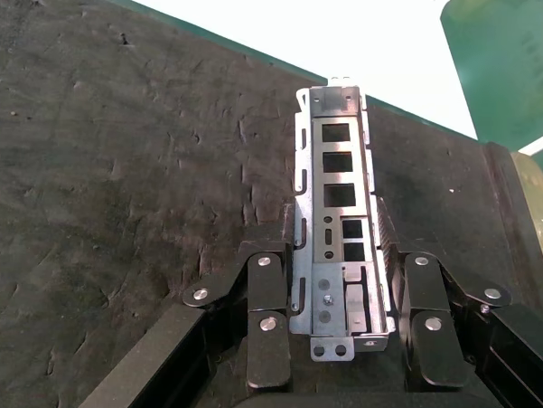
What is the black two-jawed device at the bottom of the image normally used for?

It is normally used for gripping and holding objects so that they can be moved or positioned.

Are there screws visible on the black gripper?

Yes, there are.

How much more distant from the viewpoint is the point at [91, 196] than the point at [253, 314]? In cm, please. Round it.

~5 cm

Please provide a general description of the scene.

A long, silver-coloured metal part with several rectangular cut-outs is positioned between the black jaws of a gripper. Beneath it is a dark, scuffed surface with visible marks. A bright white area and some green areas are visible toward the top and upper right.

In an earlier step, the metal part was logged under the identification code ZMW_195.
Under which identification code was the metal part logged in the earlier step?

The metal part was logged under the identification code ZMW_195.

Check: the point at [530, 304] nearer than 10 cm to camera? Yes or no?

no

